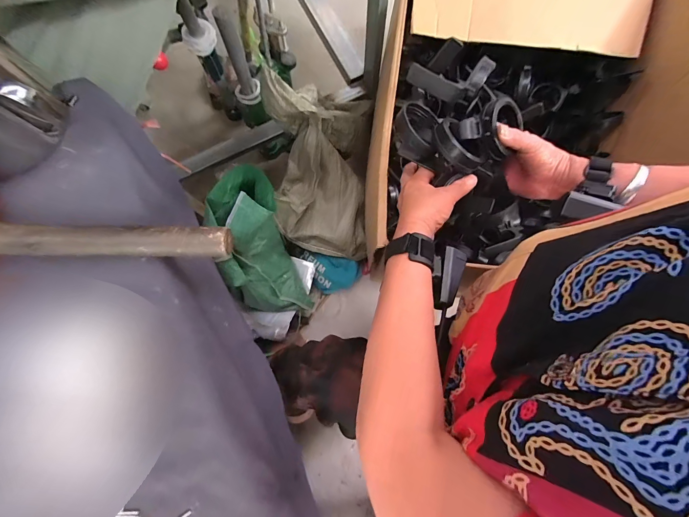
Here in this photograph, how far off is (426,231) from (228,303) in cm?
26.6

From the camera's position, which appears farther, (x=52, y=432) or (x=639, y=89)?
(x=639, y=89)

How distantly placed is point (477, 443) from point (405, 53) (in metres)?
0.73

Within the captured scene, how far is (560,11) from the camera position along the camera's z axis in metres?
0.69

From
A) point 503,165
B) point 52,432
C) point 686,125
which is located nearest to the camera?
point 52,432

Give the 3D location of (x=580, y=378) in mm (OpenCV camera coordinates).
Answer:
(124, 63, 157)

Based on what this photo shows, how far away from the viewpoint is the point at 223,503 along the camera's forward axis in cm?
24.9

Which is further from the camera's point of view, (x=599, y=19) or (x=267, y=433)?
(x=599, y=19)

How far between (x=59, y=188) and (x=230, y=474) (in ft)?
1.02

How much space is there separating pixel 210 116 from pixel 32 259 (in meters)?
0.69

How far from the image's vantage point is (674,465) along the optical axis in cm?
10.8

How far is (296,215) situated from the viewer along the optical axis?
0.62m

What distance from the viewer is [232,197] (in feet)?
1.63

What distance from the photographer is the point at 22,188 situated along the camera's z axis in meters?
0.29

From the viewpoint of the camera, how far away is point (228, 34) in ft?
1.69

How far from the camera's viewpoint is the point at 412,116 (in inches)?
15.38

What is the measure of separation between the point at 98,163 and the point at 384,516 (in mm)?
393

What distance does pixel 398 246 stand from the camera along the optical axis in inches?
12.40

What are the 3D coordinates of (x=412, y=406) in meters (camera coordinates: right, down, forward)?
(0.052, 0.114, 0.230)

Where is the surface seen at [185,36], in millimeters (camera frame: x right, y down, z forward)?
(-331, -463, 625)

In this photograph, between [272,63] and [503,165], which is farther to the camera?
[272,63]

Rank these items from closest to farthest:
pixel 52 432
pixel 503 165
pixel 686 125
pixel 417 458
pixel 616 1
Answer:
pixel 417 458
pixel 52 432
pixel 503 165
pixel 686 125
pixel 616 1

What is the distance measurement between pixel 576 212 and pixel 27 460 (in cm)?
57.4
